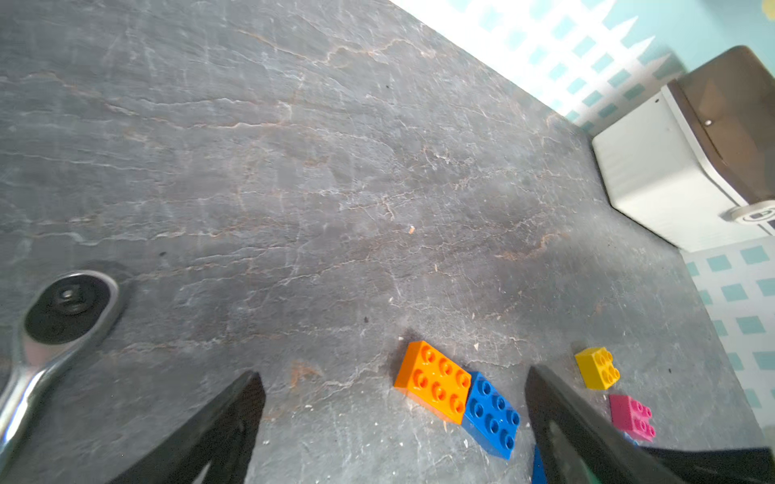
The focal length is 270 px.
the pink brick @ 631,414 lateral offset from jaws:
Right: 24.8 cm
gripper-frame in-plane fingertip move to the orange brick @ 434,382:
Right: 3.0 cm, down: 8.0 cm
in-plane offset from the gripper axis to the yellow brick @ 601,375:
Right: 21.7 cm, down: 15.9 cm
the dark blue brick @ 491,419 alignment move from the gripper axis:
Right: 7.2 cm, down: 10.9 cm
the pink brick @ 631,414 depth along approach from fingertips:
10.8 cm
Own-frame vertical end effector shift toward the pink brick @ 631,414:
Down
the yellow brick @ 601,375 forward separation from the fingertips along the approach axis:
12.5 cm
